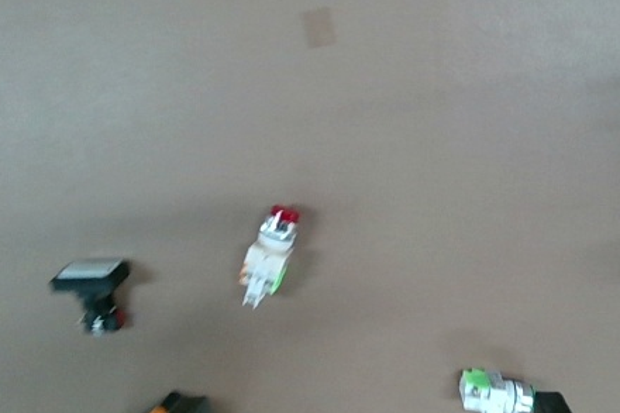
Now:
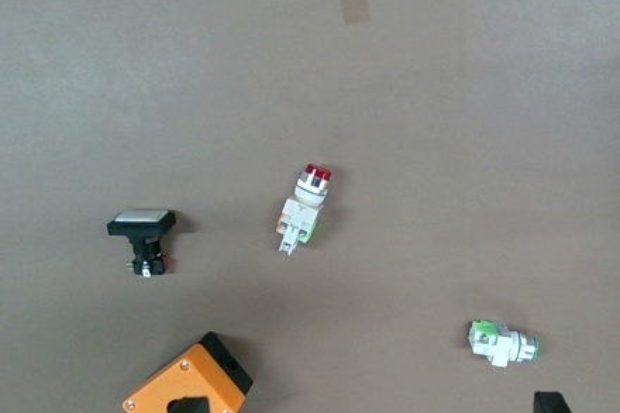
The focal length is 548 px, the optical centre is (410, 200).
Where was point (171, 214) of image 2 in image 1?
[123, 266]
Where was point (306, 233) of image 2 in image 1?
[273, 282]
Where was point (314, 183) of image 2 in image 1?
[280, 228]
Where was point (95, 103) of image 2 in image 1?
[33, 144]
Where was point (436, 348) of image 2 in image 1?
[423, 401]
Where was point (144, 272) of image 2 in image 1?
[96, 330]
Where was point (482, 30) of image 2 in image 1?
[462, 50]
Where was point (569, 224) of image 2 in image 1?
[567, 261]
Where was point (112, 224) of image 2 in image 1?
[56, 281]
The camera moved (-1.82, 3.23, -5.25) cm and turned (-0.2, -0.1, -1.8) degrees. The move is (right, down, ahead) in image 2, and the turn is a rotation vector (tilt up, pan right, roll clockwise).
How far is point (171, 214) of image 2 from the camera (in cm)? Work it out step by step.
In image 1: (123, 266)
Lens distortion: small
With the camera's turn undone = (123, 266) rotated by (0.2, 0.1, 1.8) degrees = (122, 255)
Parallax in x = 122 - 171 = -49 px
Pixels from centre = 122 - 410 = -288 px
Depth = (focal length * move right - pixels from centre * move ahead) / parallax = (548 * (-1.82) - (-288) * (-5.25)) / (-49) = (-997.36 - 1512) / (-49) = -2509.36 / (-49) = 51.2 cm
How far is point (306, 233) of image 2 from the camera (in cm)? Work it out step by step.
In image 1: (273, 282)
Lens distortion: small
With the camera's turn undone = (273, 282) rotated by (0.2, 0.1, 1.8) degrees = (272, 276)
Parallax in y = 276 - 233 = 43 px
Pixels from centre = 276 - 200 = 76 px
Depth = (focal length * move down - pixels from centre * move ahead) / parallax = (548 * 3.23 - 76 * (-5.25)) / 43 = (1770.04 - (-399)) / 43 = 2169.04 / 43 = 50.4 cm
